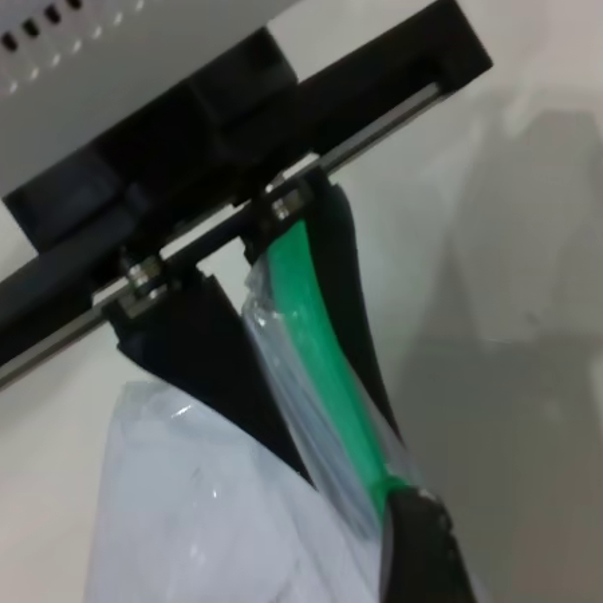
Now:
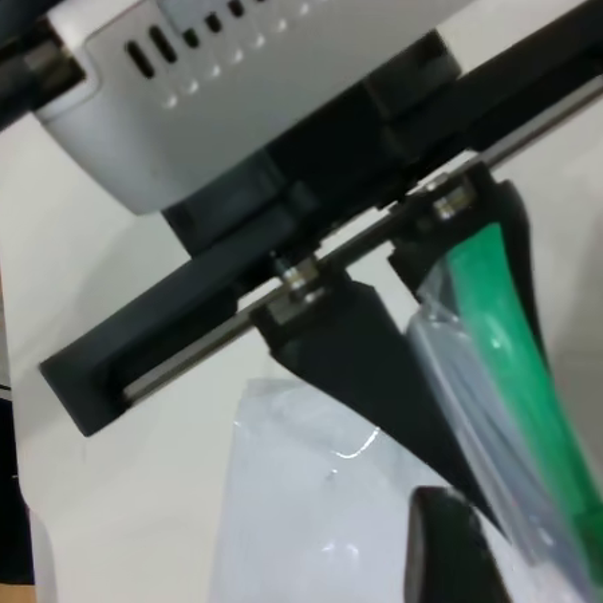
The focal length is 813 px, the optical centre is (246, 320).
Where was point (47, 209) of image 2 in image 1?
out of view
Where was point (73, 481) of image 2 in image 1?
out of view
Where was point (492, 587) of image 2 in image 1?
on the gripper
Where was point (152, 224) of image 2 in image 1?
hidden
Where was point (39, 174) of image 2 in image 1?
out of view
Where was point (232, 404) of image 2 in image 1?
[123, 409]
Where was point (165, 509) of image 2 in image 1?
[61, 520]
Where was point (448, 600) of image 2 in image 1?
on the gripper
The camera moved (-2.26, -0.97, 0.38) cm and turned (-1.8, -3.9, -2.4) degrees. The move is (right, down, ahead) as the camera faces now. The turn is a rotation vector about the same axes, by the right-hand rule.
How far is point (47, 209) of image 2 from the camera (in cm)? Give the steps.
In image 1: out of view, so can't triangulate
Depth by eye ~ 53.6 cm
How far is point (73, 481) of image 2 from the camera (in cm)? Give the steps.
In image 1: out of view, so can't triangulate
Depth by eye ~ 40.7 cm
